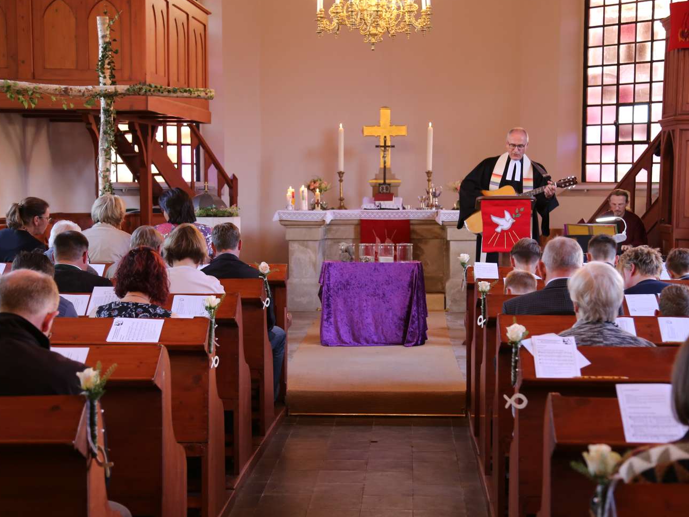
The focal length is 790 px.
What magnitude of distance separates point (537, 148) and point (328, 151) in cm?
318

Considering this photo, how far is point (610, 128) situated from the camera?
11.3 m

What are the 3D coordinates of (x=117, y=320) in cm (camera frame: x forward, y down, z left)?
(341, 26, 96)

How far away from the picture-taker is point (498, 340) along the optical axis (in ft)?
11.3

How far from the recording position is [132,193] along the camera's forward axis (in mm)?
11554

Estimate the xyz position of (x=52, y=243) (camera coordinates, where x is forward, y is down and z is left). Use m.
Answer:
(5.10, -0.09, 1.85)

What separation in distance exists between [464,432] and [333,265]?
2324mm

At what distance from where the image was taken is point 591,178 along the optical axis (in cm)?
1151

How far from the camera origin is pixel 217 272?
5.25 m

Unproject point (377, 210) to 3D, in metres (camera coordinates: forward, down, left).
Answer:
(10.12, -0.61, -0.42)

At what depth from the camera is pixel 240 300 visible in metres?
4.08

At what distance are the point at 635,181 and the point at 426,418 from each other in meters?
6.39

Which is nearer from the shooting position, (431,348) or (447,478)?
(447,478)

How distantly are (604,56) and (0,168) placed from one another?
8169 mm

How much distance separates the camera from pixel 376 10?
302 inches

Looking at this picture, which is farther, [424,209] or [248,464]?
[424,209]

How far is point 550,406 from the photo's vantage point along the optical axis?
221 centimetres

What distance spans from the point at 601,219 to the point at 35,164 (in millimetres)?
6987

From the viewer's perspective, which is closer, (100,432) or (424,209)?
(100,432)

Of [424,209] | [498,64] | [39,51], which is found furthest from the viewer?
[498,64]

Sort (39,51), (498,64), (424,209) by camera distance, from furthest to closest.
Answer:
(498,64), (424,209), (39,51)

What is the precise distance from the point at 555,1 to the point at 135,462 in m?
10.2

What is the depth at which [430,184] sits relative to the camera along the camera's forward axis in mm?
10640
